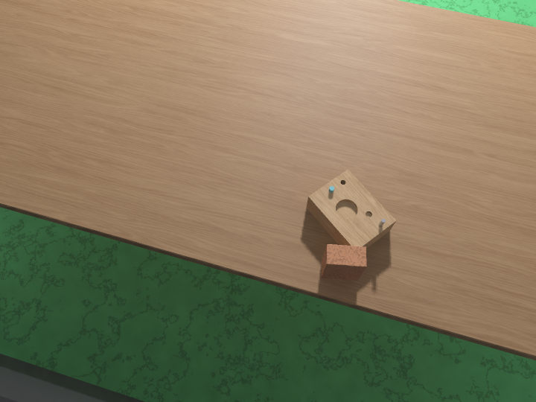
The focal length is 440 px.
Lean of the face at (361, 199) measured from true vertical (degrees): 90
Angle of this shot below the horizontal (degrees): 65
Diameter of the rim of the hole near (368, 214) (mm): 14
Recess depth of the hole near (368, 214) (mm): 6
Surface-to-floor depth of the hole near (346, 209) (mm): 10
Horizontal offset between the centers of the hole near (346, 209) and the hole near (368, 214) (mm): 47
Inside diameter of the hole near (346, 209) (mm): 47
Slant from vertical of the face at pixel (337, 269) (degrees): 0
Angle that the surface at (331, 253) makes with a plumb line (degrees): 90
